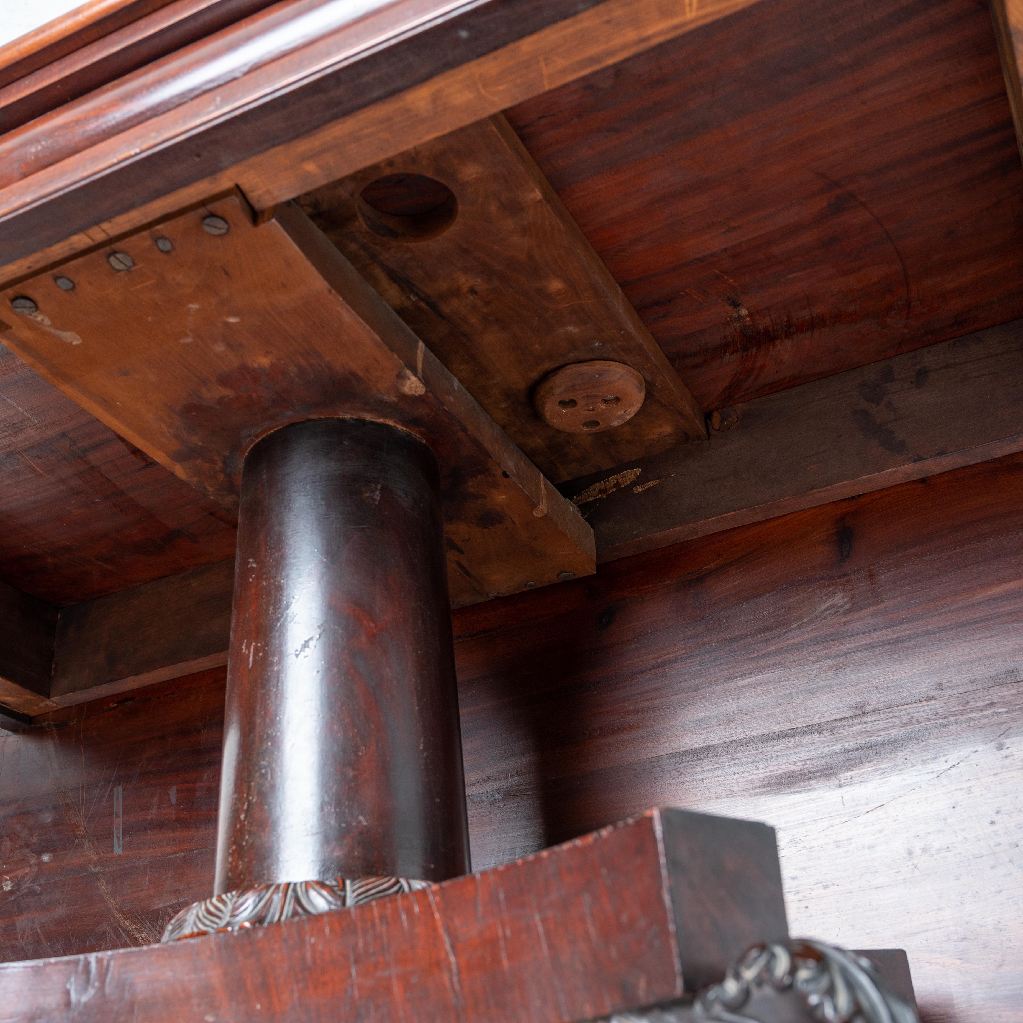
[request] What's the camera's distance to the circular wooden plug? Report lengths in mm. Answer in a sentence.
[reply] In camera coordinates, the circular wooden plug has a depth of 1038 millimeters.
[request] does the turned wooden pedestal column sit further than 650 millimeters away from the lens
(yes/no)
[reply] yes
[request] distance from camera to the spot at (805, 277)? Report lengths in mm. Answer in a sentence.
[reply] The spot at (805, 277) has a depth from the camera of 1012 millimeters.
[request] If I drew a straight line from the circular wooden plug at (589, 397) to the turned wooden pedestal column at (339, 664), how long would it be? Report lengths in mm. Answer in a sentence.
[reply] Measured point to point, the circular wooden plug at (589, 397) and the turned wooden pedestal column at (339, 664) are 268 millimeters apart.
[request] From where the camera is, is the wooden support block at (504, 293) the more distant one compared to the spot at (188, 752)? (yes/no)
[reply] no
[request] Estimate the camera's range to the spot at (339, 83). Report lengths in mm. Answer in a sentence.
[reply] Seen from the camera, the spot at (339, 83) lies at a depth of 772 millimeters.
[request] Find the depth of the spot at (655, 267). Report lengths in mm. Answer in a sentence.
[reply] The estimated depth of the spot at (655, 267) from the camera is 992 millimeters.
